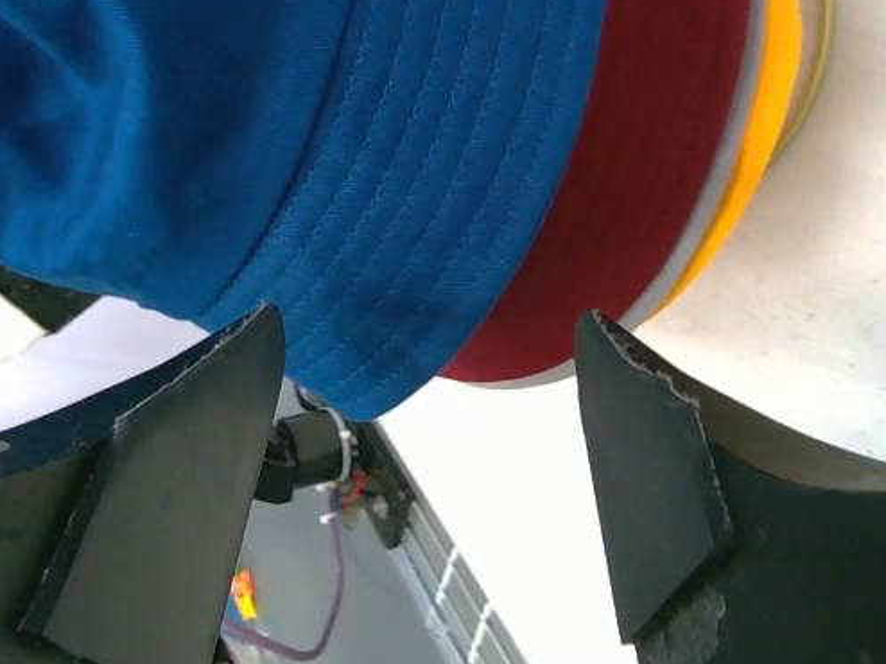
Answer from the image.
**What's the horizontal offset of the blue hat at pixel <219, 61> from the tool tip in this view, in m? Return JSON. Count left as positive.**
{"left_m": 0.040}

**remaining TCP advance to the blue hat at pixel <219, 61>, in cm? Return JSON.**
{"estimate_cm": 3.1}

